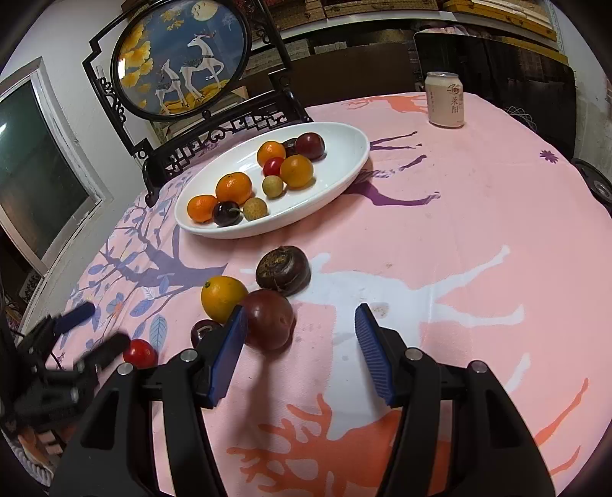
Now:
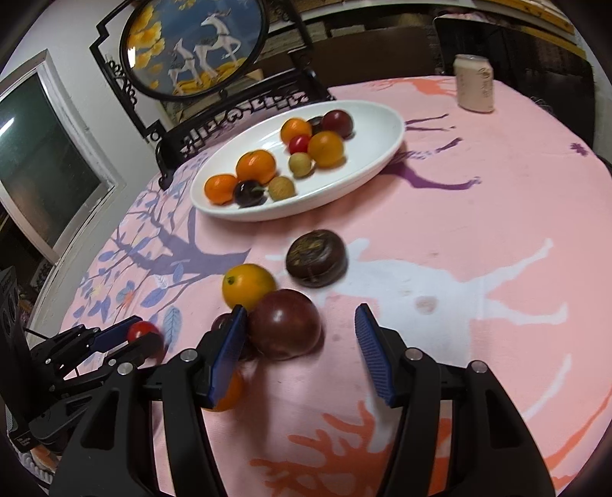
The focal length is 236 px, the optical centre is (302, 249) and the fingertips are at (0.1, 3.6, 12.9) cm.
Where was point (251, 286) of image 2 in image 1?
[225, 294]
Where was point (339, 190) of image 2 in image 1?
[306, 209]
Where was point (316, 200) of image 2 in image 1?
[285, 219]
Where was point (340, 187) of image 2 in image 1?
[307, 206]
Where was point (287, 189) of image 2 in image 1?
[259, 210]
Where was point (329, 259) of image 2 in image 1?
[292, 271]
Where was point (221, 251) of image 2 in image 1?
[202, 266]
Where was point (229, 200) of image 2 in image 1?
[209, 219]
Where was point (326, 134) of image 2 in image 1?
[297, 158]
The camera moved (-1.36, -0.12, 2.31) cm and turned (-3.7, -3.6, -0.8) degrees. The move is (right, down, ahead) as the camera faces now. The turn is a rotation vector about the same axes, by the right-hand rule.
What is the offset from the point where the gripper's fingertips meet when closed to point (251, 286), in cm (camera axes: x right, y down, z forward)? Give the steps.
In image 1: (225, 294)
Lens distortion: too large to triangulate
Depth by eye ≈ 13.7 cm
Right of the camera = (x − centre x) × depth / focal length = (251 − 302) × 13.7 / 236 = -3.0 cm
Down from the camera = (y − centre y) × depth / focal length = (286 − 249) × 13.7 / 236 = 2.1 cm
From the fingertips = (right, down, depth) − fingertips = (-3.0, 2.1, 13.7) − (0.1, 3.6, 12.9) = (-3.1, -1.5, 0.8) cm
Is that point where the fingertips would close? maybe
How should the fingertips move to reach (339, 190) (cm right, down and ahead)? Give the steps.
In image 1: (306, 209)
Lens distortion: too large to triangulate
Depth by eye ≈ 16.7 cm
Right of the camera = (x − centre x) × depth / focal length = (339 − 302) × 16.7 / 236 = 2.6 cm
Down from the camera = (y − centre y) × depth / focal length = (190 − 249) × 16.7 / 236 = -4.2 cm
From the fingertips = (right, down, depth) − fingertips = (2.6, -4.2, 16.7) − (0.1, 3.6, 12.9) = (2.5, -7.8, 3.8) cm
Is that point where the fingertips would close? no
